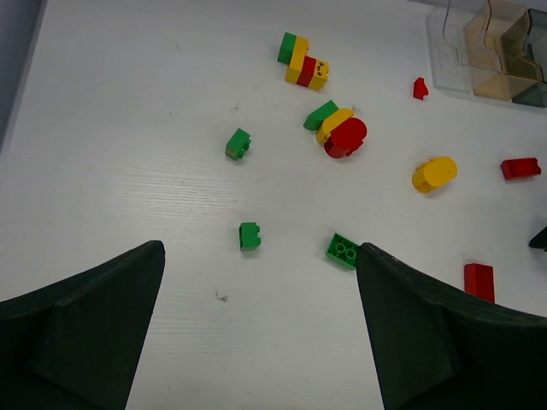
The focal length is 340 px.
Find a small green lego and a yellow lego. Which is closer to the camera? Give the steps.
Small green lego: at (343, 249), depth ≈ 44.5 cm
Yellow lego: at (436, 172), depth ≈ 49.3 cm
Compare the depths: 44.5 < 49.3
Closer to the camera: small green lego
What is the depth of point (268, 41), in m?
0.539
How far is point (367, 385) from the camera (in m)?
0.422
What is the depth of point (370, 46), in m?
0.576
